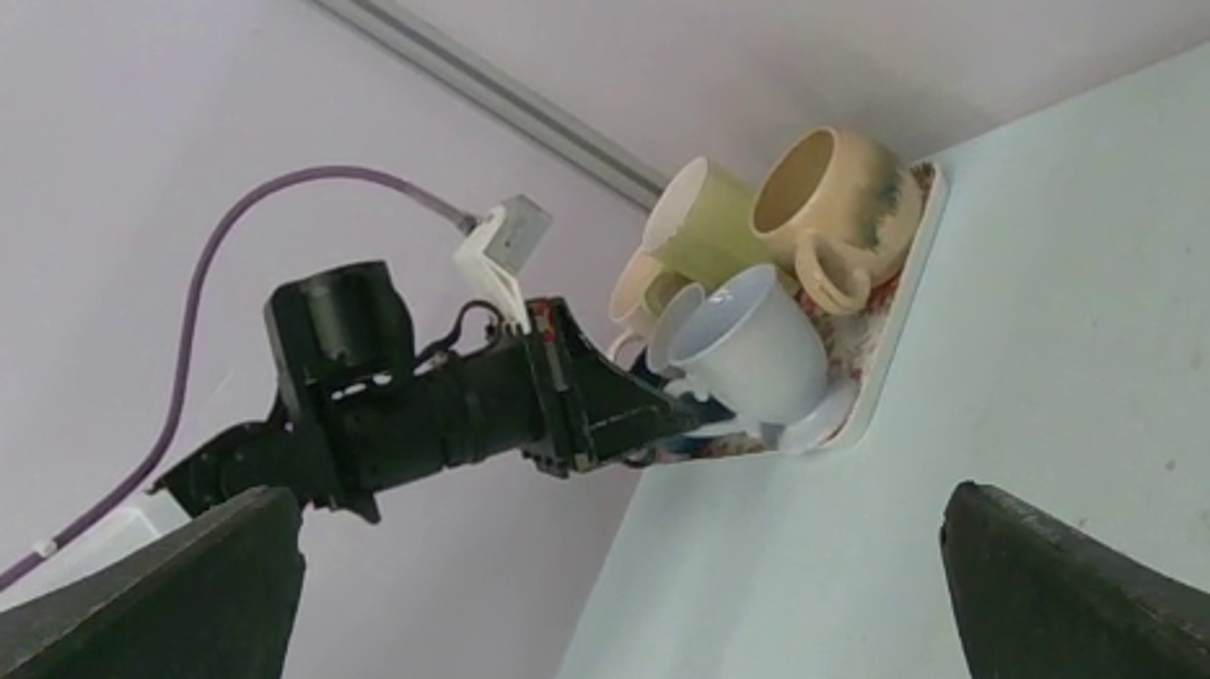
**Question:** In the robot's view, is the mug at pixel x=840, y=193 narrower than 20 centimetres? (yes/no)
**Answer:** Yes.

**Question:** Hey, in this wrist-cam shot, is the white cup at pixel x=750, y=356 down or up from the mug at pixel x=840, y=193?
**Answer:** down

**Question:** Would a finger opening of 3.4 centimetres be wide enough for the white cup at pixel x=750, y=356? (yes/no)
**Answer:** No.

